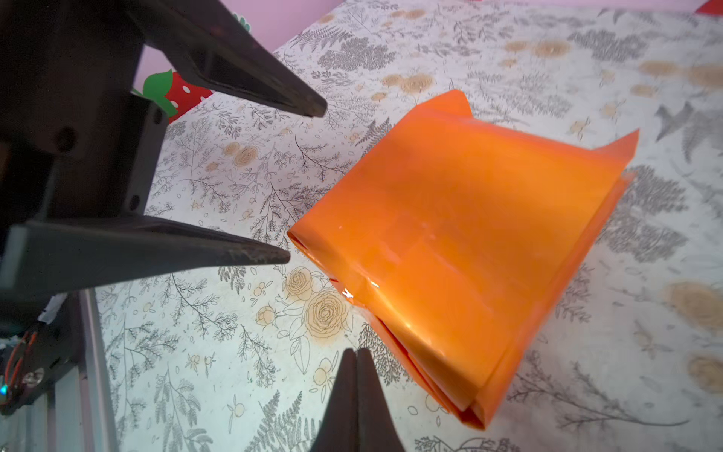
What's the depth to the spot at 136,214? Answer in a sentence. Its depth is about 4.8 in.
Along the viewing direction, how far away is the spot at 247,255? Answer in a sentence. The spot at 247,255 sits about 4.0 in away.
At what distance from the camera does the spot at 621,301 appear? Tell me briefly. Looks like 6.7 in.
What's the distance from my viewpoint to the spot at 59,384? Answer in a sentence. That's 9.6 in.
